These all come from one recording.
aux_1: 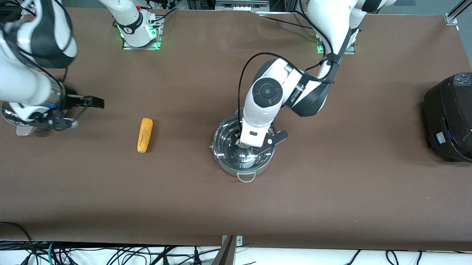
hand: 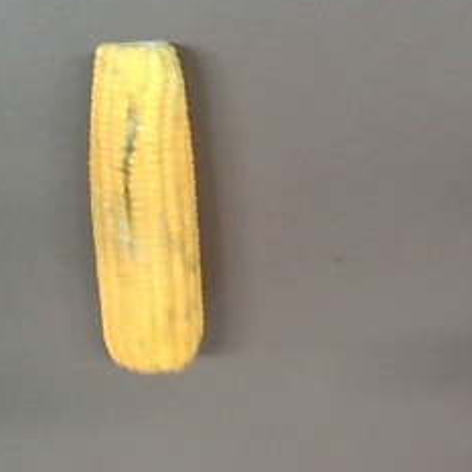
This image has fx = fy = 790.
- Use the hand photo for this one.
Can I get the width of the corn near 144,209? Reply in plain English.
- roughly 4.7 centimetres
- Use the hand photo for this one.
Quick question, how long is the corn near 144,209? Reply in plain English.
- Around 15.2 centimetres long.
